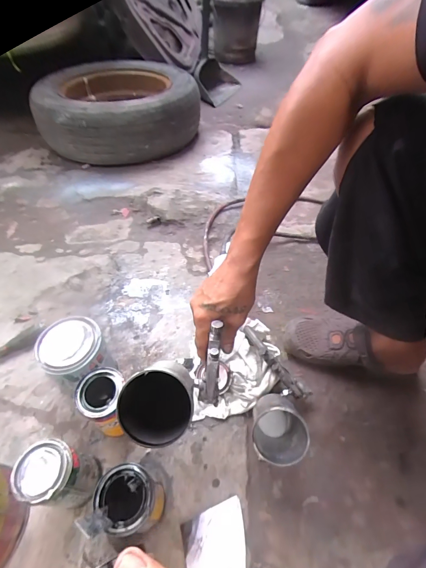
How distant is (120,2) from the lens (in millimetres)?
1236

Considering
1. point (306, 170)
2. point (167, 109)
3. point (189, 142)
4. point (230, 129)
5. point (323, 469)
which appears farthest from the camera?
point (230, 129)

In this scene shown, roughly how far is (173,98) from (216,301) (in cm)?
87.6

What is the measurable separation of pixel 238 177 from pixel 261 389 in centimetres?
69.8

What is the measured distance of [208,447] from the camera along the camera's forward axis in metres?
0.531

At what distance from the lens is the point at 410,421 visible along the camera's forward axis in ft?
1.899

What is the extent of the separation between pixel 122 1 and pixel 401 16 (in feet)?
4.615

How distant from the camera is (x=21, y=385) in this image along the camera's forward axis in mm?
603

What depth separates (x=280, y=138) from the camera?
0.329 meters

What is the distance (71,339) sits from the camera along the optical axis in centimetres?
51.1

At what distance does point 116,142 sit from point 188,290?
0.576 metres

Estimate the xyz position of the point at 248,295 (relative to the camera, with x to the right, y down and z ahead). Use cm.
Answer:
(4.7, 1.5, 40.1)

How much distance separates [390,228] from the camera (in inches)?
13.89

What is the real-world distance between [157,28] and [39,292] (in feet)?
4.457

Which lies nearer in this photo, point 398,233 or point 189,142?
point 398,233

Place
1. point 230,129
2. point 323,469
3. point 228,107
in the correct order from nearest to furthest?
point 323,469 → point 230,129 → point 228,107

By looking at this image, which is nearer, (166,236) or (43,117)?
(166,236)

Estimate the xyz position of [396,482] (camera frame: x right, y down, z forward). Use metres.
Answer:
(0.304, 0.330, 0.512)

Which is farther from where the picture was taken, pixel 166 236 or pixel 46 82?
pixel 46 82

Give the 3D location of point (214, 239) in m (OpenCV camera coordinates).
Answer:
(0.003, -0.117, 0.820)

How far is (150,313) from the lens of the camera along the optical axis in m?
0.691

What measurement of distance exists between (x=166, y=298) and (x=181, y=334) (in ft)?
0.337

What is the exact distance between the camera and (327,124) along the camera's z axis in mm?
315
